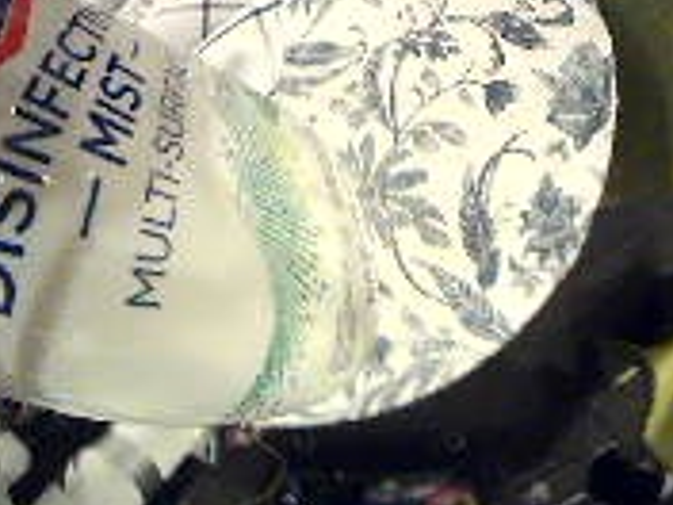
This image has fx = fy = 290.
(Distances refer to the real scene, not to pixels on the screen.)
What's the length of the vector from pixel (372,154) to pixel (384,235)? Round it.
Roughly 7cm in a straight line.
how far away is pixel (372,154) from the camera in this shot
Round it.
Around 24cm.
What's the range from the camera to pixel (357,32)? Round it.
Depth: 22cm.
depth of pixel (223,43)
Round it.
Approximately 14cm.
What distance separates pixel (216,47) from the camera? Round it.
Roughly 14cm.
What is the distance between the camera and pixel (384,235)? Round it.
Pixel (384,235) sits about 26cm away.
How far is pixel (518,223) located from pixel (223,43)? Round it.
That's roughly 28cm.
